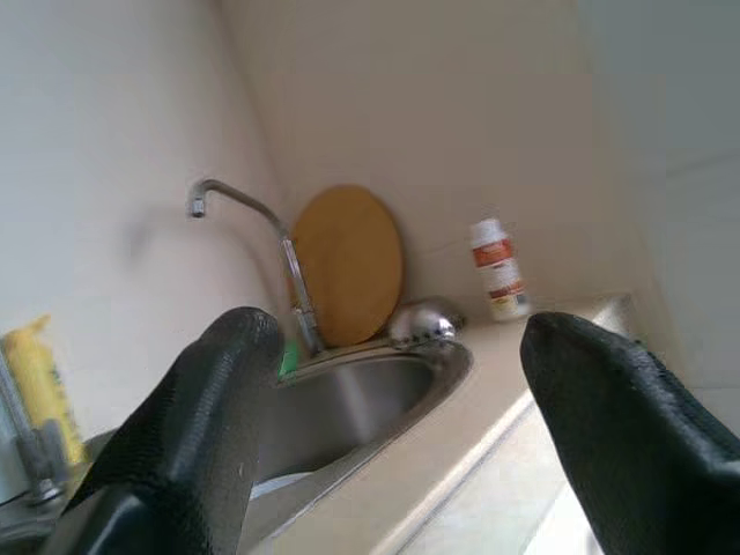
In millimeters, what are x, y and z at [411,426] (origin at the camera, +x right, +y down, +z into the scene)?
(27, 106, 341)

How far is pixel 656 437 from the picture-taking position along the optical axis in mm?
62

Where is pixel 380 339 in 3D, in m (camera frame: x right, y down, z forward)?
(0.013, 0.098, 0.780)

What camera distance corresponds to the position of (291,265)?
84.3cm

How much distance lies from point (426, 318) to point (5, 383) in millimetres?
491

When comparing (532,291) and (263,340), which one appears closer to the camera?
(263,340)

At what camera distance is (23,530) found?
0.455m

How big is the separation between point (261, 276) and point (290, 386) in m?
0.245

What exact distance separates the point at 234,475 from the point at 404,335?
1.974ft

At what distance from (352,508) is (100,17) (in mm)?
913

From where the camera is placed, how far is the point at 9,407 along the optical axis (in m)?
0.496

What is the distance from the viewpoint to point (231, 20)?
2.954 feet

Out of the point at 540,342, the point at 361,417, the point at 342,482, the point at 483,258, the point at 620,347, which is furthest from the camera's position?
the point at 361,417

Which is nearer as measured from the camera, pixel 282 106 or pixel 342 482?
pixel 342 482

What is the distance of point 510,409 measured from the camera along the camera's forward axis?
30.6 cm

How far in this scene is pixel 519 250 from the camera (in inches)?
24.80

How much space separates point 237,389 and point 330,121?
0.788m

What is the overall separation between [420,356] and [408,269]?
0.607 ft

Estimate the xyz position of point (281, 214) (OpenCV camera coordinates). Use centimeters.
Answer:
(-18.0, -13.0, 92.3)

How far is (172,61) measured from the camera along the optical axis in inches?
33.36

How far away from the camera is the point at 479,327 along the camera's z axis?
2.006 feet

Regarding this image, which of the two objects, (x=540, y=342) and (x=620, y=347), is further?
(x=540, y=342)

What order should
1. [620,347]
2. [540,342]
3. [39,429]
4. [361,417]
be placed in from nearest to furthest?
[620,347] → [540,342] → [39,429] → [361,417]
